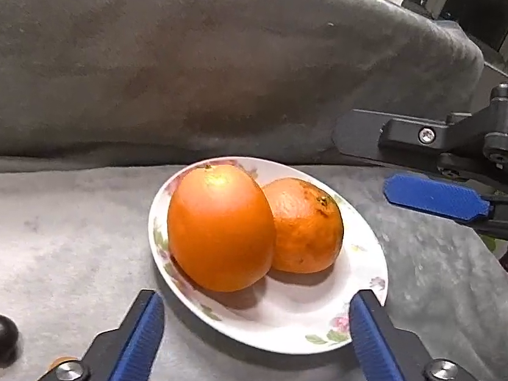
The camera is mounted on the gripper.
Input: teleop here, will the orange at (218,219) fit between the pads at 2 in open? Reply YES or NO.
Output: NO
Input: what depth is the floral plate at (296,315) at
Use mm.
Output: 252 mm from the camera.
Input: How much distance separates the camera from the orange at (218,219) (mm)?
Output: The camera is 210 mm from the orange at (218,219).
